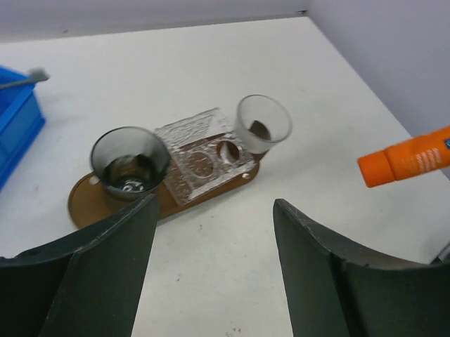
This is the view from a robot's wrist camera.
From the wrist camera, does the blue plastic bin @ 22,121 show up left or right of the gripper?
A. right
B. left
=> B
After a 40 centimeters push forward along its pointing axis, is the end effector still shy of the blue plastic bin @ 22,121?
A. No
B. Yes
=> A
